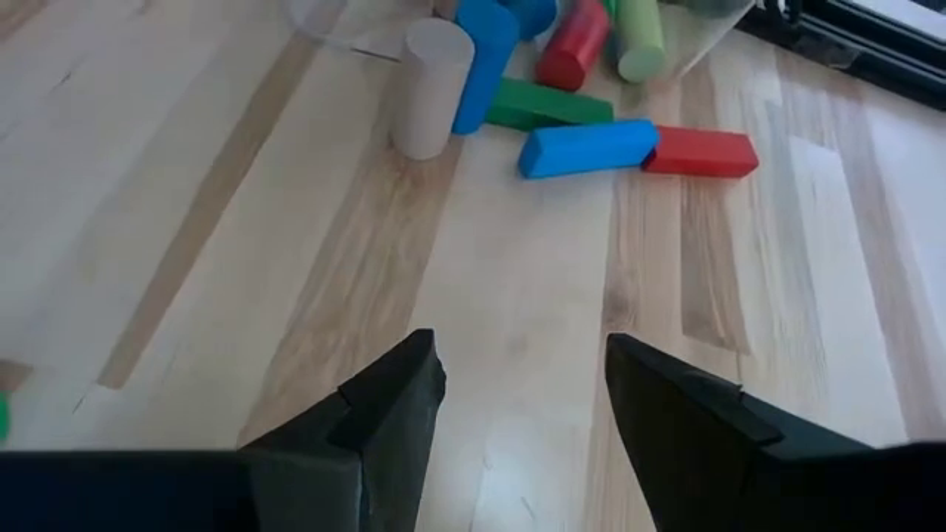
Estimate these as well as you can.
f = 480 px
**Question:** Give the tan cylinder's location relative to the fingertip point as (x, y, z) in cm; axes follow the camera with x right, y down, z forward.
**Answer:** (-3.1, -10.1, 8.7)

